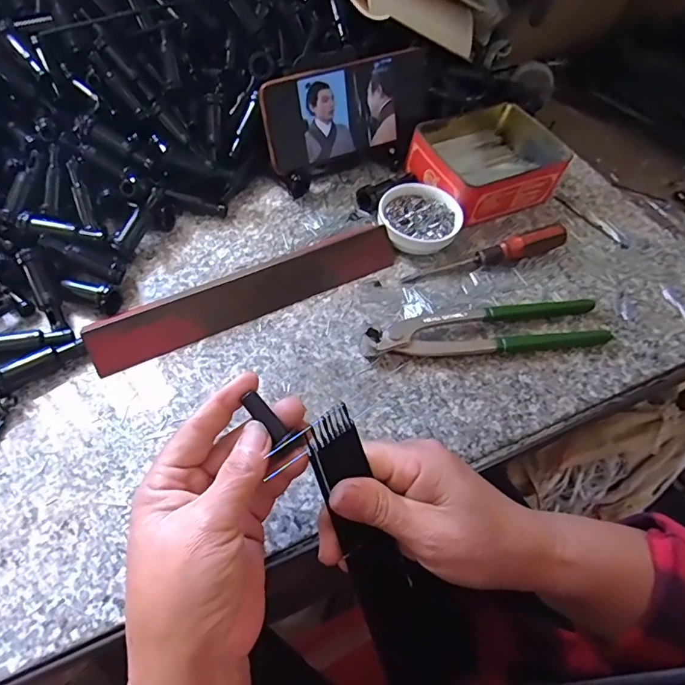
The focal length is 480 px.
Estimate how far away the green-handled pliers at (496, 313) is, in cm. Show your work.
Edges: (364, 350), (609, 331)
Physical span across the line of sight ≈ 19.4 cm
Span in pixels = √((609 - 364)² + (350 - 331)²) = 246 px
Depth = focal length × physical span / span in pixels = 480 × 19.4 / 246 = 37.9 cm
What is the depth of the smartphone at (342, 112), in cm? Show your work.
Edges: (264, 131), (425, 99)
Physical span across the line of sight ≈ 15.3 cm
Span in pixels = √((425 - 264)² + (131 - 99)²) = 164 px
Depth = focal length × physical span / span in pixels = 480 × 15.3 / 164 = 44.8 cm
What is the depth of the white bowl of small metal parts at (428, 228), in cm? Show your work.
Edges: (377, 219), (464, 219)
Physical span across the line of sight ≈ 7.8 cm
Span in pixels = 464 - 377 = 87 px
Depth = focal length × physical span / span in pixels = 480 × 7.8 / 87 = 43.0 cm
